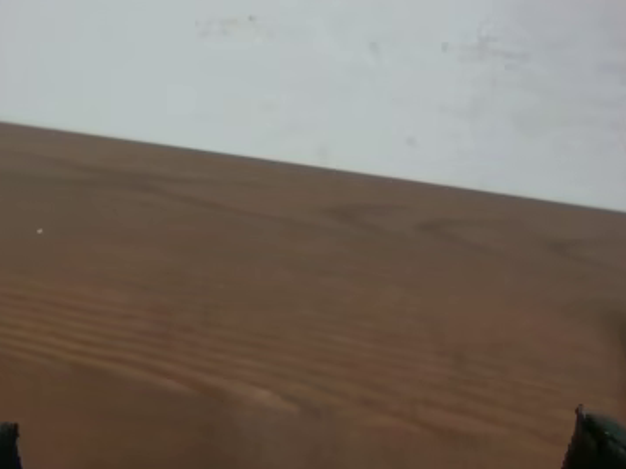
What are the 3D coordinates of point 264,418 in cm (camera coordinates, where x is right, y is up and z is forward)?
(-2.7, -10.2, 31.3)

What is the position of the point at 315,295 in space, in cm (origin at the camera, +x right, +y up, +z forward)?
(0.1, -4.5, 42.1)

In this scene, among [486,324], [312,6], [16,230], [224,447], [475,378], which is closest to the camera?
[224,447]

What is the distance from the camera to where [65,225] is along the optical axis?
46.7 cm

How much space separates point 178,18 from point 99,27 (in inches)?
3.42

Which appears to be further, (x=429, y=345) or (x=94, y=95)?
(x=94, y=95)

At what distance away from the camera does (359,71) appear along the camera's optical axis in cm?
57.3

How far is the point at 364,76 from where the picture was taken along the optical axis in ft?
1.89

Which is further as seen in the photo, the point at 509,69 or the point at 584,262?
the point at 509,69

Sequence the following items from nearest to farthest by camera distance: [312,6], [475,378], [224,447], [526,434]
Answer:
[224,447] < [526,434] < [475,378] < [312,6]

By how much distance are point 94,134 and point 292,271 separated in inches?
13.29

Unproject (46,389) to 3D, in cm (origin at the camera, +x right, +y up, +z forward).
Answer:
(-15.1, -8.8, 31.3)

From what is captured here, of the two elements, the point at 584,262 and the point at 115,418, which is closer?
the point at 115,418

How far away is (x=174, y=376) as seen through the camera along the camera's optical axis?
1.092 feet

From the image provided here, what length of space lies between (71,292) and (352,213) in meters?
0.26

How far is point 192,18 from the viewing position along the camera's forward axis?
56.6 cm

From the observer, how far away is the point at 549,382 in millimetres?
368

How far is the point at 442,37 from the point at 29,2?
0.42m

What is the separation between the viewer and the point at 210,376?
0.34 meters

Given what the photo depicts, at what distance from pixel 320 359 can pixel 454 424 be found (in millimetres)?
88

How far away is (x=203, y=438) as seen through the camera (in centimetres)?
29.7

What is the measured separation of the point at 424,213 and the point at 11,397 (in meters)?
0.39

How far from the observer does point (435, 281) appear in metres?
0.46
